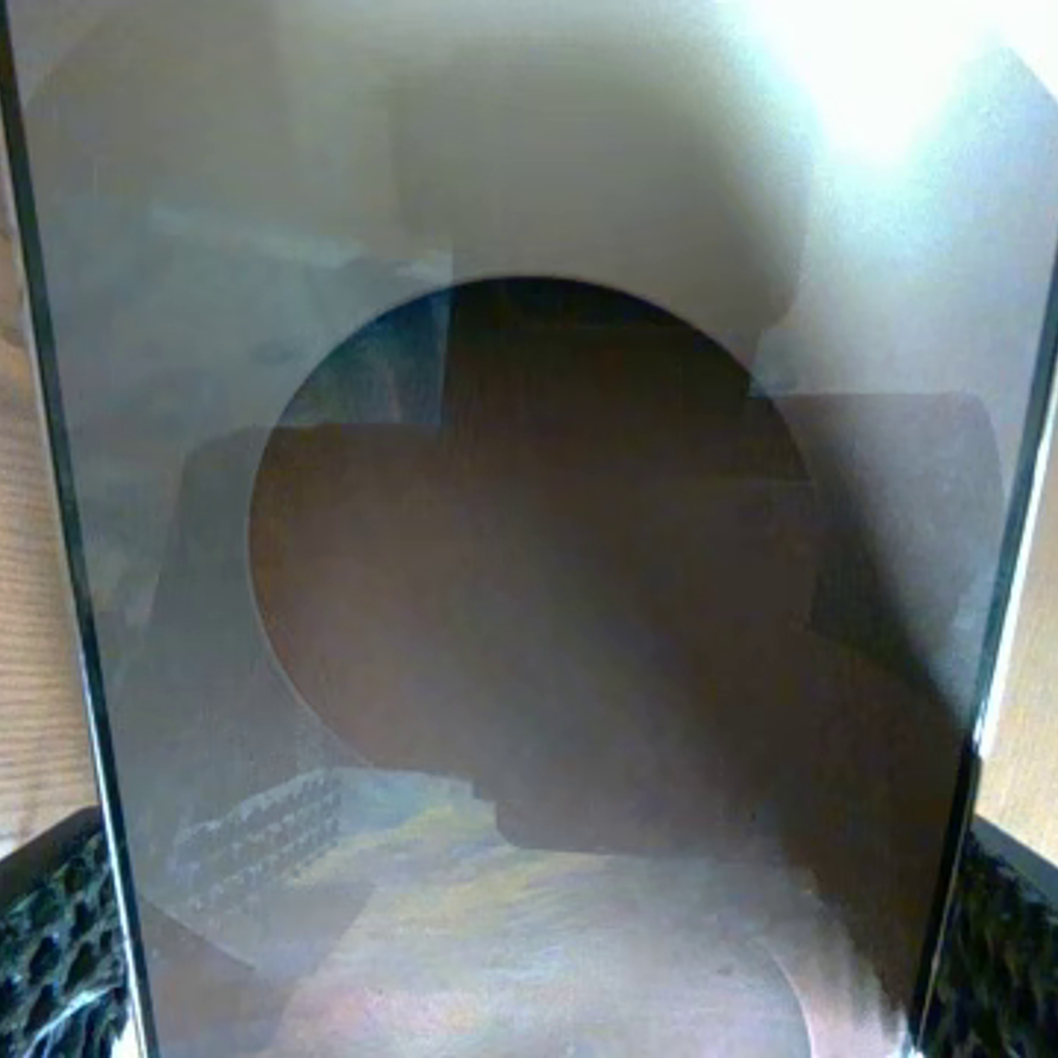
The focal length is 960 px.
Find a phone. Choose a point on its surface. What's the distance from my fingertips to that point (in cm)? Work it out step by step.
Where the fingertips would meet: pixel (526, 868), depth ~ 9.5 cm
Phone: pixel (551, 295), depth ~ 7.2 cm
Forward = object depth - fingertip depth = 7.2 - 9.5 = -2.3 cm
Right of the fingertips ~ 0.2 cm
Down from the fingertips ~ -5.2 cm
Distance = sqrt(forward**2 + right**2 + down**2) = sqrt((-2.3)**2 + 0.2**2 + (-5.2)**2) = 5.7 cm
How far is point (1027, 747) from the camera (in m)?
0.744
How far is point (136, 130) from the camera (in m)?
0.068
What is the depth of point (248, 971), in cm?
9.2
